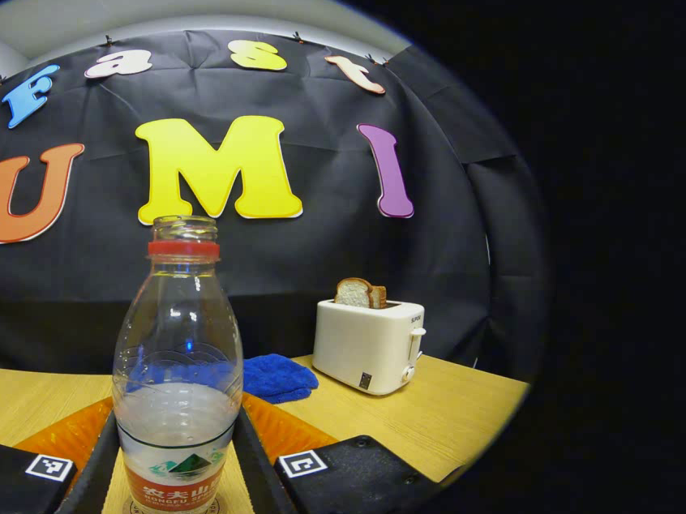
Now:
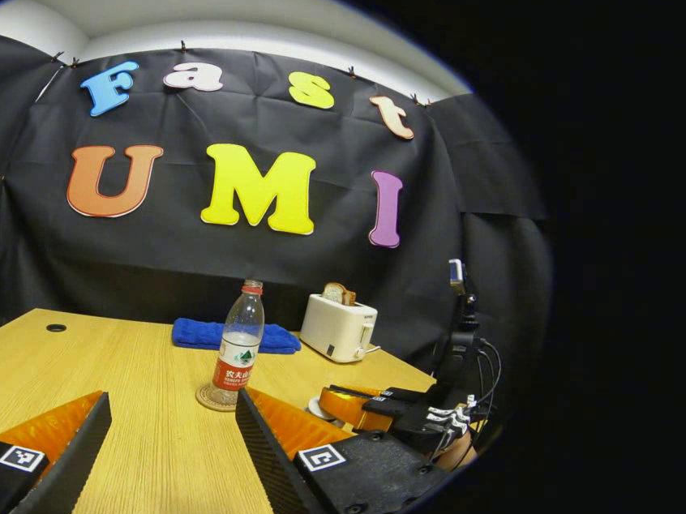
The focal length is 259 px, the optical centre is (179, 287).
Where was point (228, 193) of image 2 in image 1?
[171, 179]
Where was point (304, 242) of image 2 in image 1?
[292, 228]
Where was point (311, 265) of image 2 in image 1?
[309, 259]
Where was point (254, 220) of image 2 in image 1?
[215, 210]
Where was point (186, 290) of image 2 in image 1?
hidden
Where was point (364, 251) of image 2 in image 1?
[374, 227]
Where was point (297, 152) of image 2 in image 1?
[256, 114]
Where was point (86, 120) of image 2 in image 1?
[3, 134]
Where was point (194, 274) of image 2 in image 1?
hidden
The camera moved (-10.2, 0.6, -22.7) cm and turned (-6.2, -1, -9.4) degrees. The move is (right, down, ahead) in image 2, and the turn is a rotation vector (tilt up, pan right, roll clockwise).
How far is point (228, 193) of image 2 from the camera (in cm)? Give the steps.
Same point in image 1: (171, 179)
Lens distortion: too large to triangulate
Estimated depth: about 68.0 cm
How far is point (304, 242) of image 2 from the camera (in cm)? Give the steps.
Same point in image 1: (292, 228)
Lens distortion: too large to triangulate
Estimated depth: about 67.8 cm
